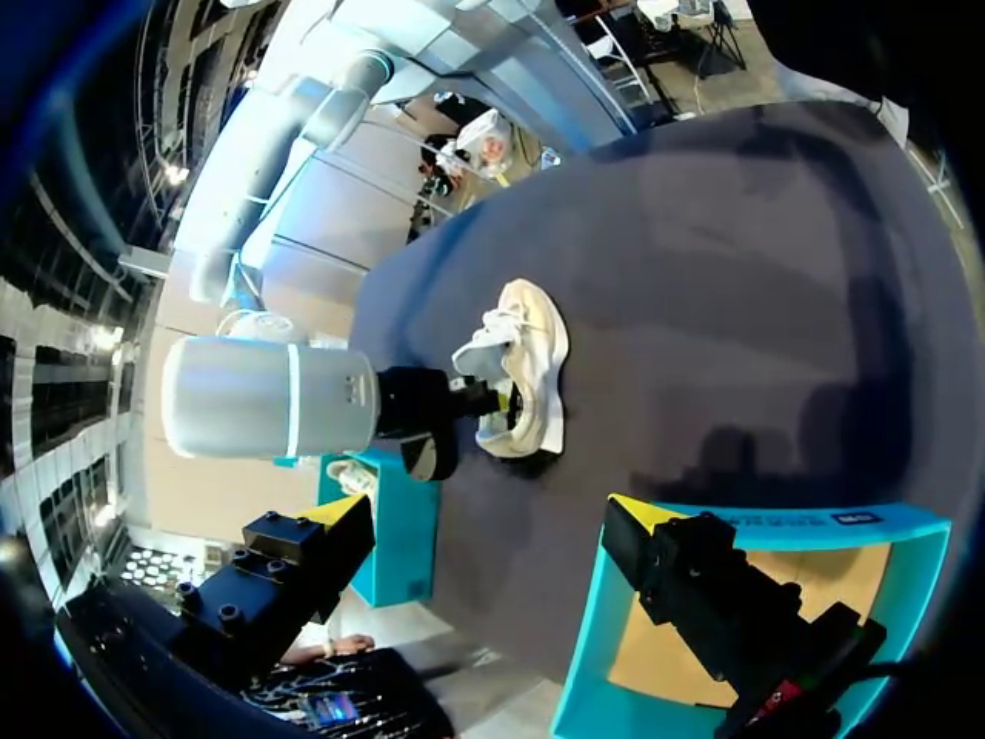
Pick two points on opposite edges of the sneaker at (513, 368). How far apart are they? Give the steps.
True size: about 14.8 cm
Edge pixels: (456, 368), (559, 368)
Size in pixels = 559 - 456 = 103 px
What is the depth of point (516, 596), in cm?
44.3
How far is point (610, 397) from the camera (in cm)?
42.2
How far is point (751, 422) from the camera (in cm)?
28.1
